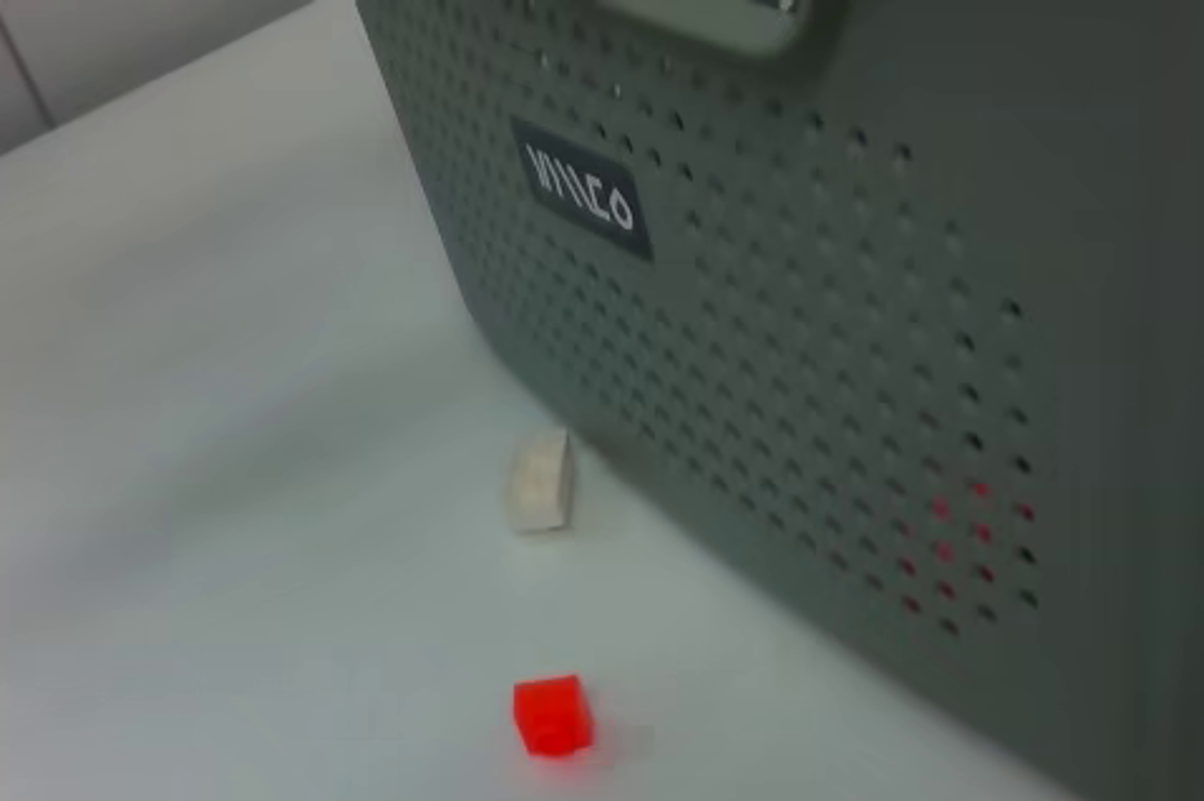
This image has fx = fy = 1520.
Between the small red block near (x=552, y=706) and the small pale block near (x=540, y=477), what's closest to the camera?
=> small red block
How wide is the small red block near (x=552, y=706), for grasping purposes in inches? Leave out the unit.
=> 0.6
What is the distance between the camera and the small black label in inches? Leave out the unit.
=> 13.3
